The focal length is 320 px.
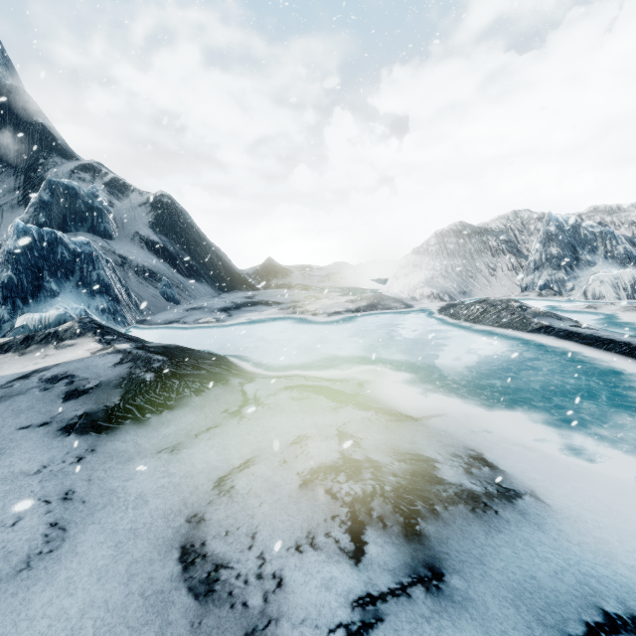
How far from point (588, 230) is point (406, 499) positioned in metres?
26.6

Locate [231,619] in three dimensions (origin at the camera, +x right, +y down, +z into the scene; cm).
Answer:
(-62, 215, 227)

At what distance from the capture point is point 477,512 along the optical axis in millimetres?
3262

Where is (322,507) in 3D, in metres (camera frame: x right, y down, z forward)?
(0.04, 1.87, 3.14)

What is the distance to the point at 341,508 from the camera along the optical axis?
3145 millimetres

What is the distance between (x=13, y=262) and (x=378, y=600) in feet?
71.6

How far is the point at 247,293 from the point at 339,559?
2840 cm

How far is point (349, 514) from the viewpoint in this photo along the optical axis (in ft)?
10.1

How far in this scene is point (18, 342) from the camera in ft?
35.2

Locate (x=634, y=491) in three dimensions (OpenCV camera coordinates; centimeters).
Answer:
(372, 204, 373)

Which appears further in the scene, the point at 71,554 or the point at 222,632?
the point at 71,554

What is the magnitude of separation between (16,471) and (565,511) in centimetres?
682

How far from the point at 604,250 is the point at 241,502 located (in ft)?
85.9

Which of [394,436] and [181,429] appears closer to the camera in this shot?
[394,436]

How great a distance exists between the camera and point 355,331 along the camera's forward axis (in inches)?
543

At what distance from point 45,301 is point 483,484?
793 inches

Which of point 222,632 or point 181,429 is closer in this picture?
point 222,632

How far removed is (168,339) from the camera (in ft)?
49.0

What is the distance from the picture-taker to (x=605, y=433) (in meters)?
5.12

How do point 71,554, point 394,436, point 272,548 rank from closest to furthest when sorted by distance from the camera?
point 272,548 < point 71,554 < point 394,436

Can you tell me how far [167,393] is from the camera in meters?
6.52

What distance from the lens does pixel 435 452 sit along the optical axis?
4.31m

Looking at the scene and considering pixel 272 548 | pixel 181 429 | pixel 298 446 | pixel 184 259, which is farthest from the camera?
pixel 184 259
